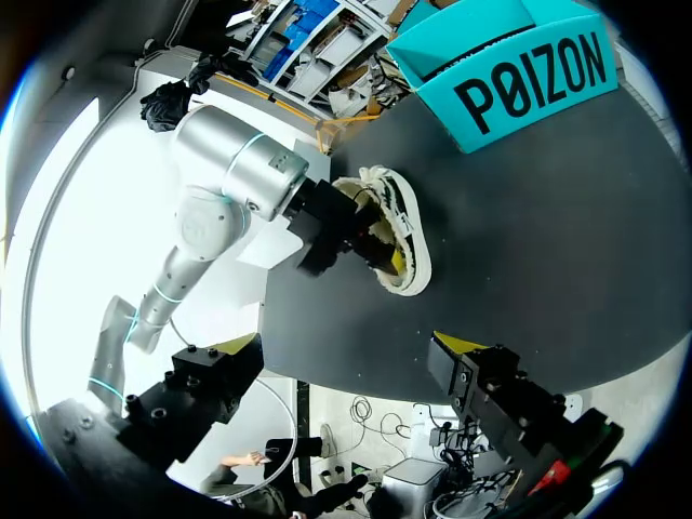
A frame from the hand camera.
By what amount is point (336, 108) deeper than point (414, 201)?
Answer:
That's about 1793 mm.
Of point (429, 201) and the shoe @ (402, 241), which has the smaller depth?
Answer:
I'd say the shoe @ (402, 241).
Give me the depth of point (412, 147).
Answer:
Roughly 426 mm.
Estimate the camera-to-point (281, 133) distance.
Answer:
2016 mm.
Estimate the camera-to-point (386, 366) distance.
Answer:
I'd estimate 341 mm.
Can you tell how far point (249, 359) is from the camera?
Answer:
About 93 mm.
